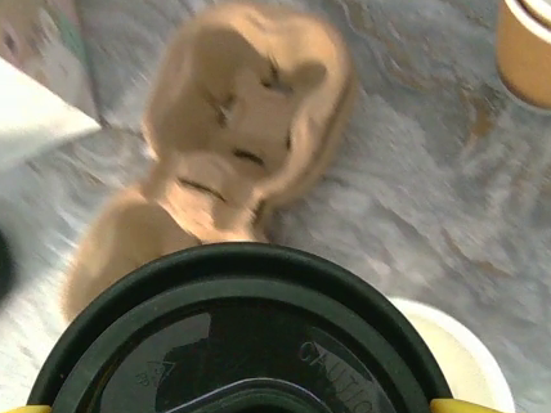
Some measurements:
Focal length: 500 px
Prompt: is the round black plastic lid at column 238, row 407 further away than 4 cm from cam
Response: Yes

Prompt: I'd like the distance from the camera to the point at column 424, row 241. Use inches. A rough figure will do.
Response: 11 in

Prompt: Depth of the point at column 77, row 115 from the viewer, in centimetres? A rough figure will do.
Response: 33 cm

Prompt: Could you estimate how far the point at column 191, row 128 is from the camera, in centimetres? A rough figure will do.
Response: 30 cm

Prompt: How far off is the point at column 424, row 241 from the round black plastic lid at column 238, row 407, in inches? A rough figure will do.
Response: 9 in

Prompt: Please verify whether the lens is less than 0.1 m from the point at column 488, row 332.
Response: No

